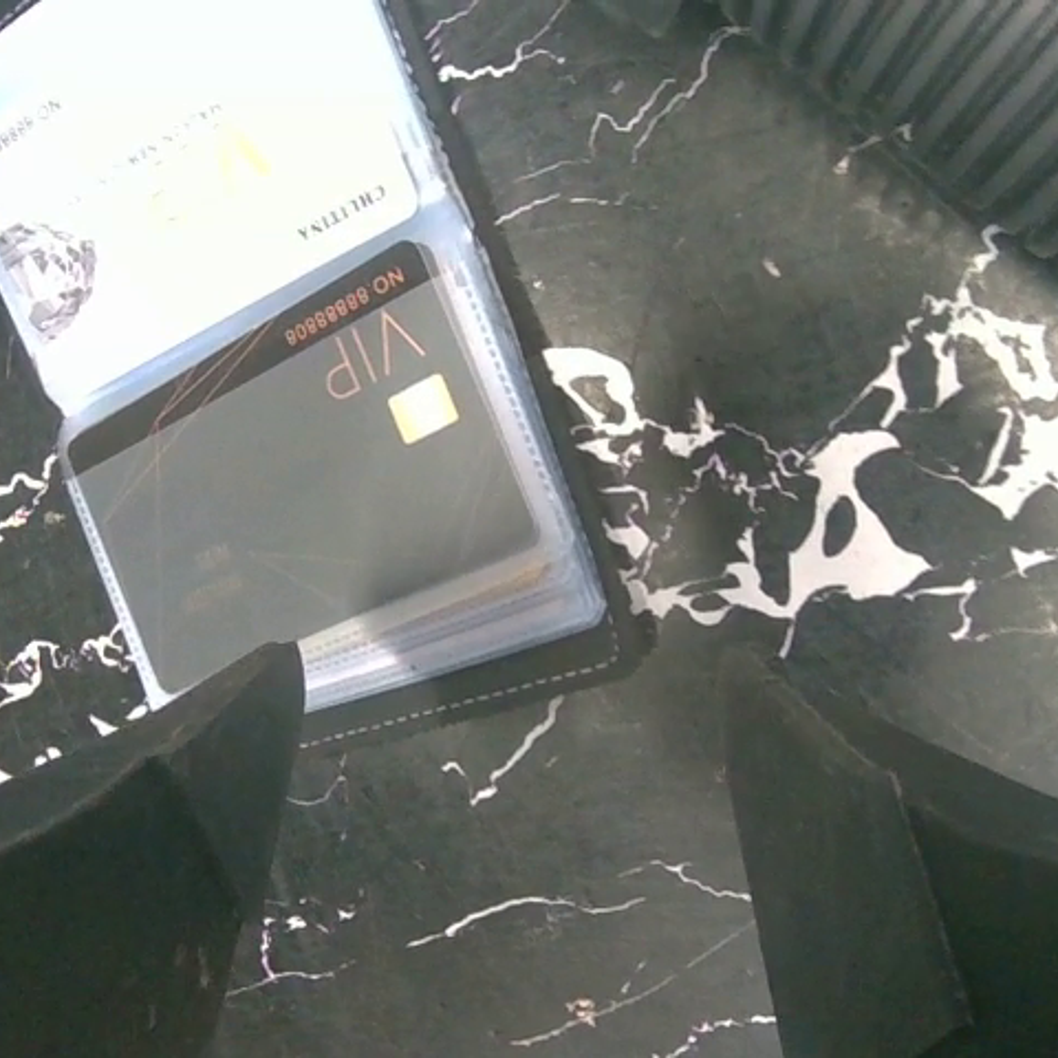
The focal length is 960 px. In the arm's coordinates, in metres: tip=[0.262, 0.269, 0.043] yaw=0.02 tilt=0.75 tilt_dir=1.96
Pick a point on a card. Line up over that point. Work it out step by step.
Card: at (300, 490)
Going straight down, the gripper lands at: (536, 633)
Error right in the picture ≈ -0.044 m
Error up in the picture ≈ 0.024 m
Picture right, in the arm's axes = (cos(yaw), sin(yaw)) = (cos(0.02), sin(0.02)) = (1.000, 0.020)
Picture up, in the arm's axes = (-sin(yaw), cos(yaw)) = (-0.020, 1.000)
Move = error right × picture right + error up × picture up = -0.044 × (1.000, 0.020) + 0.024 × (-0.020, 1.000) = (-0.044, 0.023) m
New position = tip + move = (0.262, 0.269) + (-0.044, 0.023) = (0.218, 0.292) m
Distance to move = √((-0.044)² + 0.023²) = 0.050 m
Lined up already (within 0.02 m)? 0.050 ≥ 0.02, so no
